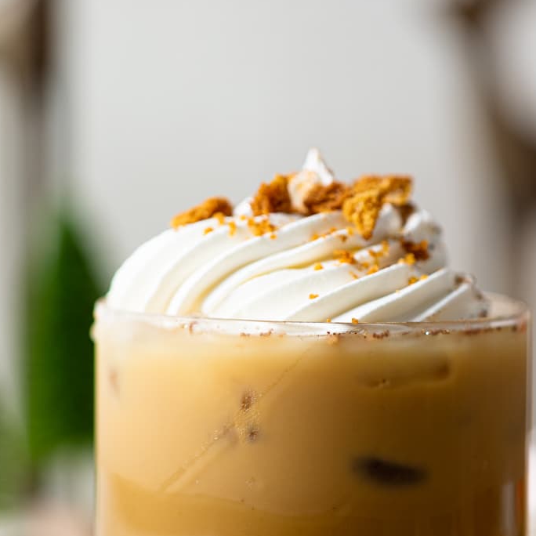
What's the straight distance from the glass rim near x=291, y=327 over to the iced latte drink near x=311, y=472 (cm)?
2.8cm.
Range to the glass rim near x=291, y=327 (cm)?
47.2cm.
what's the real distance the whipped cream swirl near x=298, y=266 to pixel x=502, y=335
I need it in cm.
4.4cm.
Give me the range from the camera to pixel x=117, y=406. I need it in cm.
49.4cm.
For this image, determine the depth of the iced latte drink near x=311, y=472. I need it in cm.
47.4cm.
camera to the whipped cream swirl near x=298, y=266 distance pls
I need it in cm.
48.4cm.
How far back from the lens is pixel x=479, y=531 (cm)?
49.1cm.
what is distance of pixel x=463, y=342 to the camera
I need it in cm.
48.4cm.
